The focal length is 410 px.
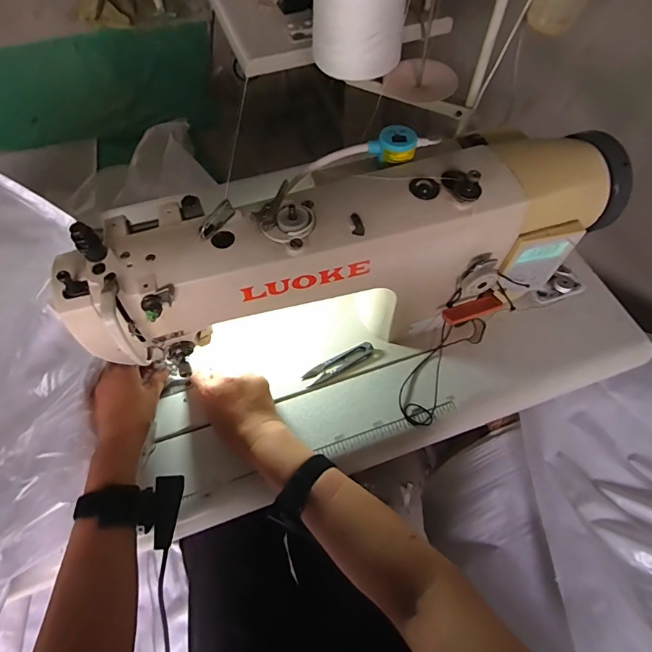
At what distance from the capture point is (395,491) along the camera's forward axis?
1222mm

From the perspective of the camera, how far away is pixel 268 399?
493mm

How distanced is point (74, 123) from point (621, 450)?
8.397 ft

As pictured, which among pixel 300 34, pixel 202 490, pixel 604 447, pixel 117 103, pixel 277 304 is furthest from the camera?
pixel 117 103

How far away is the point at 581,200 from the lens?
444 millimetres

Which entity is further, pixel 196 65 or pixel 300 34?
pixel 196 65

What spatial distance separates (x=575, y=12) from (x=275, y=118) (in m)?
1.73

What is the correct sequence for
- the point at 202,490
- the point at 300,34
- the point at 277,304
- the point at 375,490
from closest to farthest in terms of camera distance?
the point at 277,304
the point at 202,490
the point at 300,34
the point at 375,490

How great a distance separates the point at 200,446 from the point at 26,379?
264 millimetres

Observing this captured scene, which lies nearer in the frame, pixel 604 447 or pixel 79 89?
pixel 604 447

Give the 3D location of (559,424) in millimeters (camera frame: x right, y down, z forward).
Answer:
(400, 169, 703)

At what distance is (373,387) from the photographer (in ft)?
1.78

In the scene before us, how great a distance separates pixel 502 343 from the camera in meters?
0.57

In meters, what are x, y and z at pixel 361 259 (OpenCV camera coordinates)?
(0.034, -0.064, 0.394)

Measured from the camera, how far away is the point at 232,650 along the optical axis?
536 millimetres

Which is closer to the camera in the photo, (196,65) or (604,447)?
(604,447)

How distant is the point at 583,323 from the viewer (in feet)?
1.91

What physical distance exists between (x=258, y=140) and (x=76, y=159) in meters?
0.86

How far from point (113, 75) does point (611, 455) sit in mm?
2832

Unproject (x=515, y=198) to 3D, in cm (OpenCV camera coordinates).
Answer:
(18.7, -12.6, 40.5)

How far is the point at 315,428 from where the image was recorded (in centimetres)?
51.4

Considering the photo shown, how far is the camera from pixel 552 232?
448 millimetres

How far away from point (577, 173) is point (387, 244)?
23.5 centimetres
